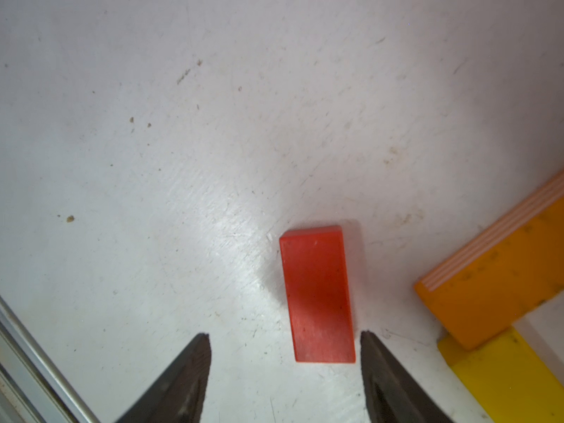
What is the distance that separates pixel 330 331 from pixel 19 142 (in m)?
0.221

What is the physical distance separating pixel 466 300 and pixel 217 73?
151 mm

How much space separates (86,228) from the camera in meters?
0.156

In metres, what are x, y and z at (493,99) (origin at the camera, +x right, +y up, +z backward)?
(0.090, 0.045, -0.097)

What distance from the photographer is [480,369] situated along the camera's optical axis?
0.097 meters

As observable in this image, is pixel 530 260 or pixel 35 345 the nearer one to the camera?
pixel 530 260

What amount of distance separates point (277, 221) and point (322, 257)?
3.1 cm

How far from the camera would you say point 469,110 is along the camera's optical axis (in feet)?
0.328

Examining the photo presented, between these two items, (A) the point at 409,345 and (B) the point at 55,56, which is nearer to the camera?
(A) the point at 409,345

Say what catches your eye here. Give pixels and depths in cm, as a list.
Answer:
- orange block [531, 249]: 8.8 cm
- yellow block [509, 380]: 9.5 cm

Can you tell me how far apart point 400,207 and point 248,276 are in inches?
3.37

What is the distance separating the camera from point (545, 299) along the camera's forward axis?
0.089 meters

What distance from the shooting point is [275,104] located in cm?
11.9

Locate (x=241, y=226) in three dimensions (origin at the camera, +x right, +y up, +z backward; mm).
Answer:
(-22, -8, -130)

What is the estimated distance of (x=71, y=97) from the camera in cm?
14.6

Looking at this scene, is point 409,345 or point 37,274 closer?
point 409,345

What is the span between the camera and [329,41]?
0.110 metres

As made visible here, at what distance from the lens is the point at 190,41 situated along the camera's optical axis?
12.5 centimetres
